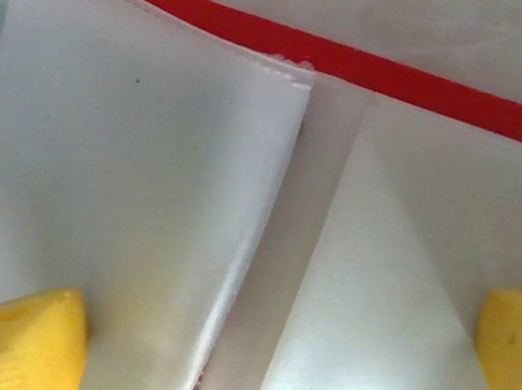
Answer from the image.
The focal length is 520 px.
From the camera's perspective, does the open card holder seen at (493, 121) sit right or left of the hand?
Right.
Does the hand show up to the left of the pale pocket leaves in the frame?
No.
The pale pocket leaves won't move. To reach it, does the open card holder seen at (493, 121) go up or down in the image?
Down.
